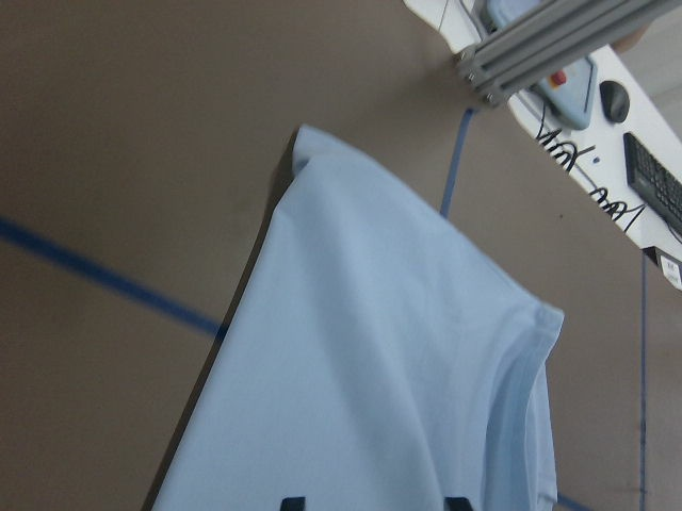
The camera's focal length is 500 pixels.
Find out if the spot at pixel (120,188) is farther than 4 inches from the camera
Reply YES or NO.
YES.
Depth reading at the spot at pixel (196,238)? I need it in inches.
11.1
Depth estimate for the spot at pixel (178,111), please. I need it in inches.
11.4
Along the viewing direction, how far away is the spot at pixel (322,399)? I need it in inches.
11.6
farther from camera: the spot at pixel (165,451) or the spot at pixel (489,467)?
spot at pixel (489,467)
Please compute the straight-line distance between the spot at pixel (178,111) and the spot at pixel (120,188). I need it in inches.
2.4
How far is the spot at pixel (217,217) from me, looking through this camera? I need it in inches.
11.5
The spot at pixel (196,238) is how far from the spot at pixel (165,451)? I need it in inches.
4.4
